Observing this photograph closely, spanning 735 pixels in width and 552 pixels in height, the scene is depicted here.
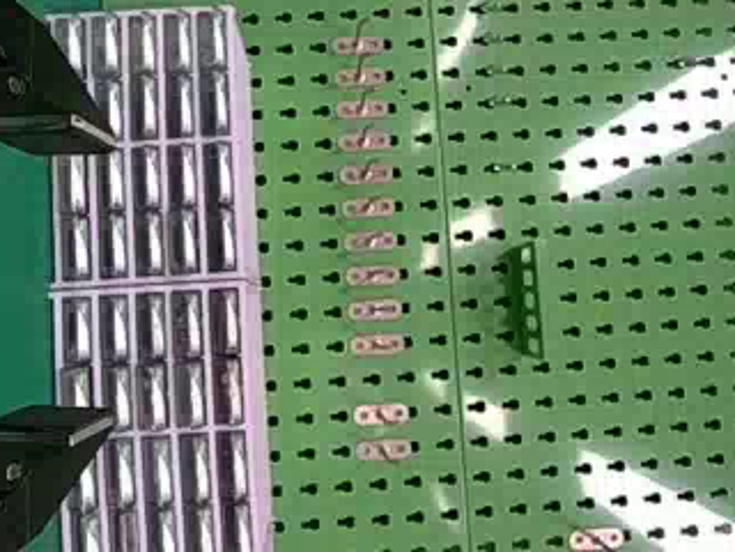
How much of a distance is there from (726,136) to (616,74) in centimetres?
19.2

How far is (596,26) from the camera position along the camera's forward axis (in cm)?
78.8

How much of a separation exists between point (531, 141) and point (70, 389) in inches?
27.85

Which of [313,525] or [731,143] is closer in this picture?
[313,525]

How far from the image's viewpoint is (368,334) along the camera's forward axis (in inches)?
28.35

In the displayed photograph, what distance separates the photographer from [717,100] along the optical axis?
0.796 m

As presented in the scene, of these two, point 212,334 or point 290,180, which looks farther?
point 290,180

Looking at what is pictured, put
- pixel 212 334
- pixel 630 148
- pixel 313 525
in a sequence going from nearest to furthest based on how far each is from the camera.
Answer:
pixel 212 334
pixel 313 525
pixel 630 148

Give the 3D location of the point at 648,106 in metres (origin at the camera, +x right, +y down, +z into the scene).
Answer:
(0.427, -0.257, 0.786)

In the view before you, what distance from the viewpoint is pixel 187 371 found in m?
0.544

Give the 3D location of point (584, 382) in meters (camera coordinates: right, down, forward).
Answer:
(0.314, 0.156, 0.743)

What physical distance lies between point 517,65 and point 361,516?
0.706 meters

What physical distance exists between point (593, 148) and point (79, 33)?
718 millimetres

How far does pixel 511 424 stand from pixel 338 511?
0.277 metres

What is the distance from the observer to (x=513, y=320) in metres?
0.740

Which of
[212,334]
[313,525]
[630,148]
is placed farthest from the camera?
[630,148]

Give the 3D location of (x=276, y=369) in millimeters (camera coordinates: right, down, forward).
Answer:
(-131, 134, 705)

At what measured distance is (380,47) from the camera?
755 mm

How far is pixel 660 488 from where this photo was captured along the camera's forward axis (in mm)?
740

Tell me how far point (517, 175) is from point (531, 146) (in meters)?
0.051

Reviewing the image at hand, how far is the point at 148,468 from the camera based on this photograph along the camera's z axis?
539 mm

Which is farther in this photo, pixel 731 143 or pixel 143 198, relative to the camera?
pixel 731 143

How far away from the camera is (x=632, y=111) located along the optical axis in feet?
2.569
